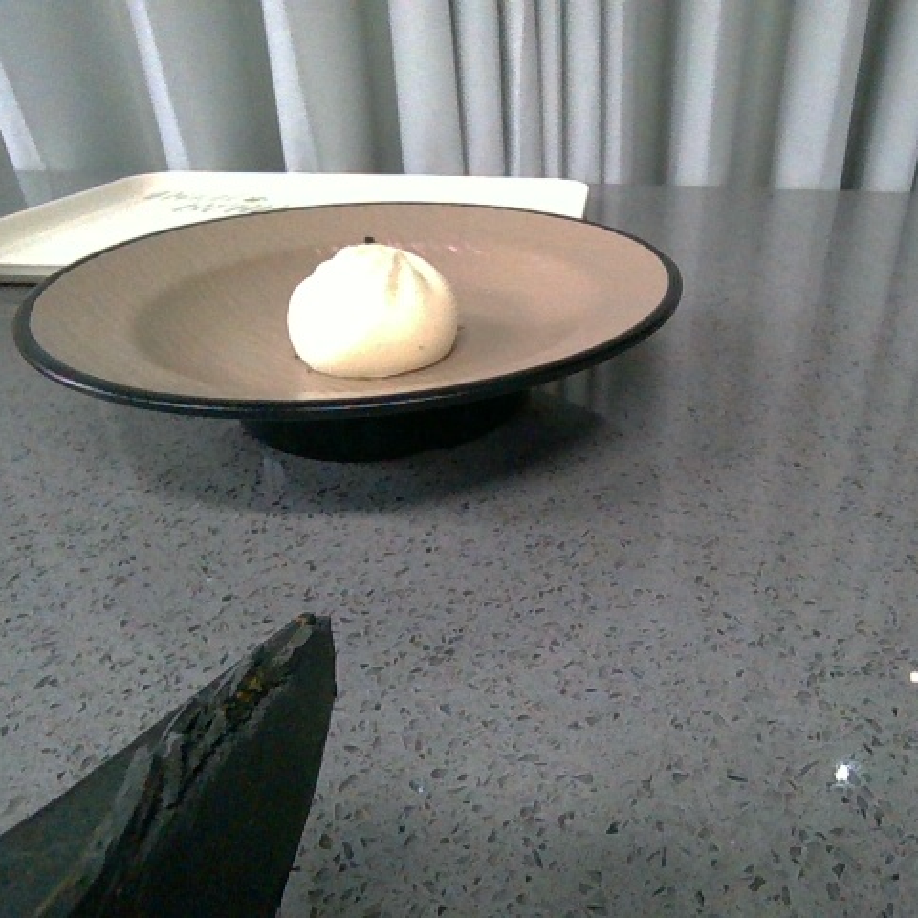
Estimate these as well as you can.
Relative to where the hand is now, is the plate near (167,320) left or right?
left
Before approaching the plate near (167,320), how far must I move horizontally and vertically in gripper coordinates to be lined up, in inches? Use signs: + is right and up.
(-6.0, -0.9)
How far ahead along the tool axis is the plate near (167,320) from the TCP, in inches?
7.5
